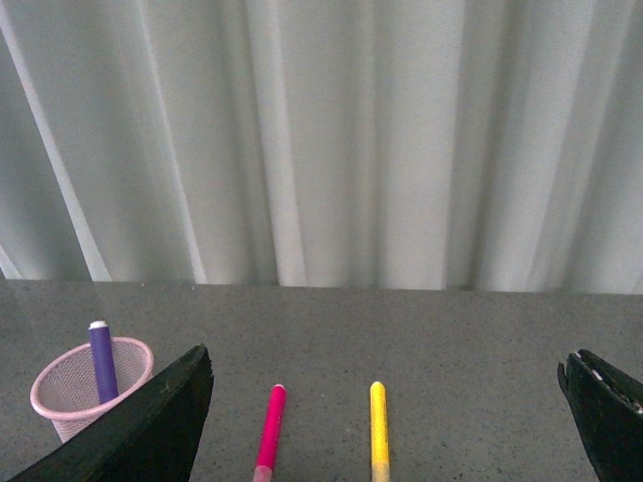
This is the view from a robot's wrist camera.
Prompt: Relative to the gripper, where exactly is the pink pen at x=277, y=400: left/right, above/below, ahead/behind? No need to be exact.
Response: Left: 8 cm; down: 27 cm; forward: 23 cm

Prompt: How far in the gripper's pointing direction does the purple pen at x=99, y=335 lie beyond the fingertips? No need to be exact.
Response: 21 cm

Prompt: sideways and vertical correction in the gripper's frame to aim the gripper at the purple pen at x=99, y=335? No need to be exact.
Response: Left: 22 cm; down: 16 cm

